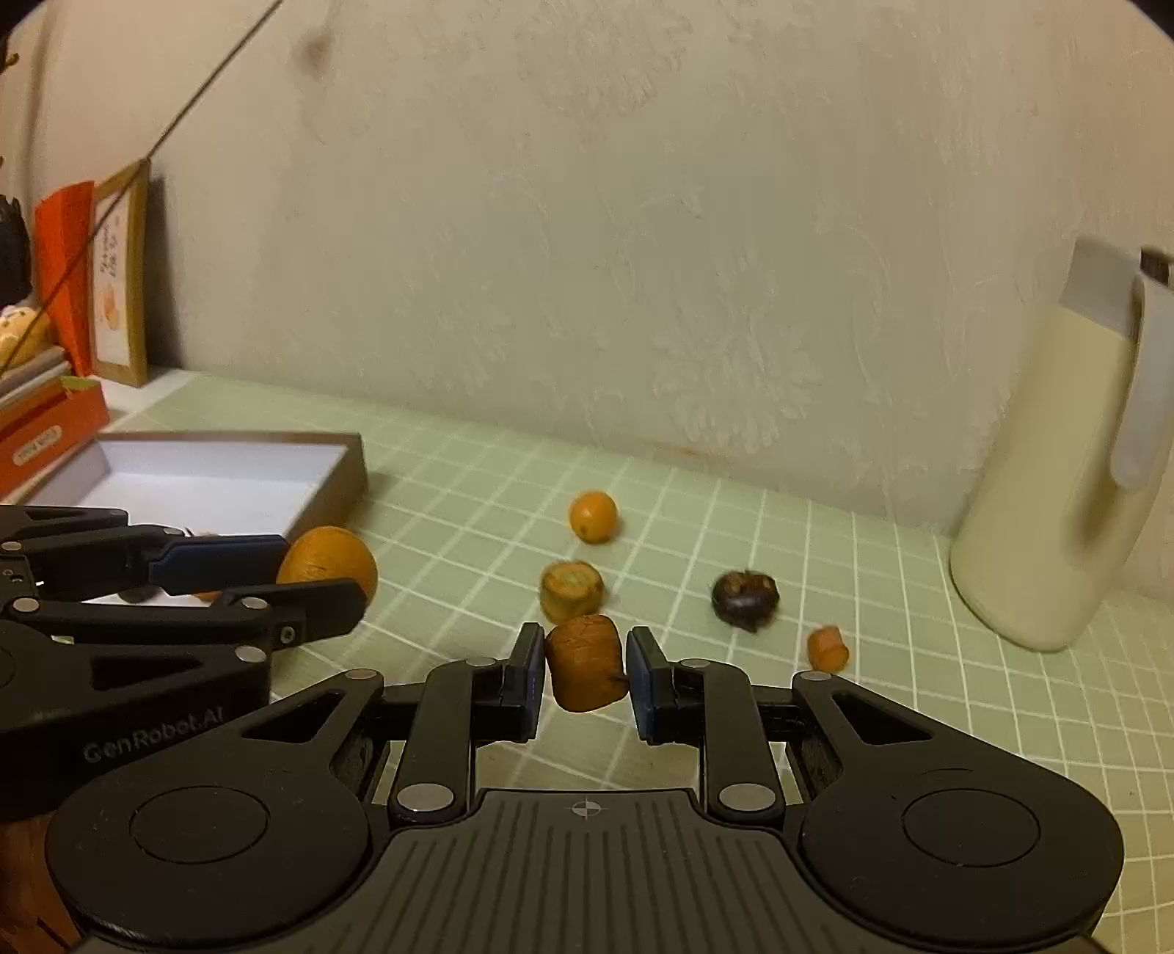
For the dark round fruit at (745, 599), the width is 4.0 cm.
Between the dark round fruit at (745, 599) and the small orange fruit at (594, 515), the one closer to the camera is the dark round fruit.
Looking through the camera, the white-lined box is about 40.1 cm away.
